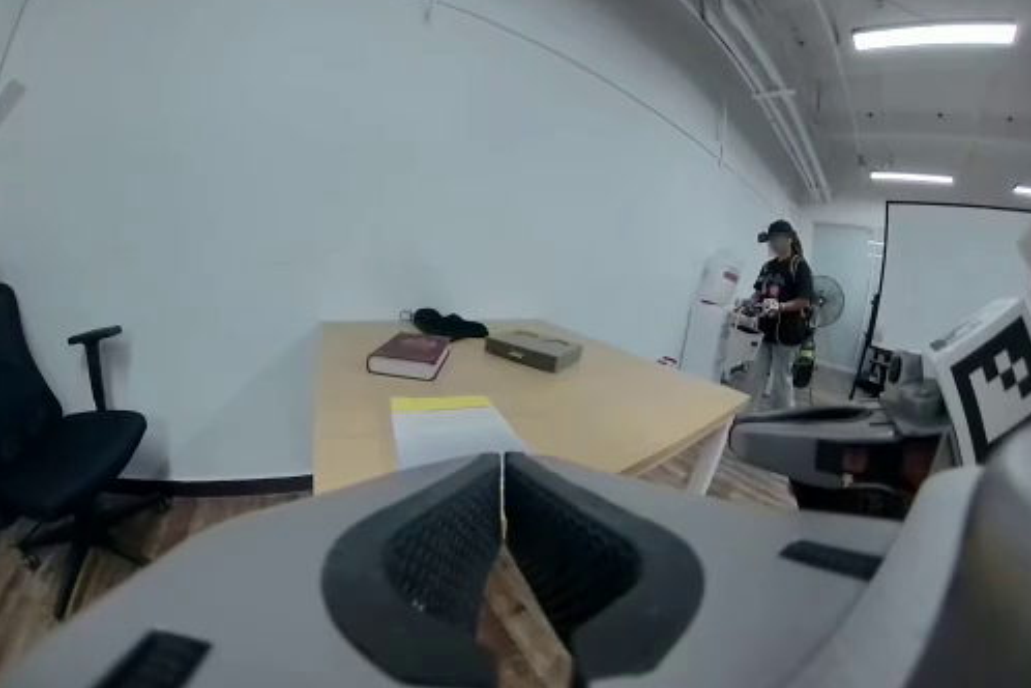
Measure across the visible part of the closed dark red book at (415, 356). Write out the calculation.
True size ≈ 16.5 cm
Endpoints: (374, 351), (444, 360)
Size in pixels = √((444 − 374)² + (360 − 351)²) = 71 px
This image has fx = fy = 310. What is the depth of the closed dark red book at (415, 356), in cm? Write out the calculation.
Depth = focal length × true size / size in pixels = 310 × 16.5 / 71 = 72.0 cm
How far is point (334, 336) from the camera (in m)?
0.916
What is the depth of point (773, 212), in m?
3.273
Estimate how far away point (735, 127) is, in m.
2.437
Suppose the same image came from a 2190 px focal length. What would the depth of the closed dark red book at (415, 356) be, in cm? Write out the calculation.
Depth = focal length × true size / size in pixels = 2190 × 16.5 / 71 = 508.9 cm
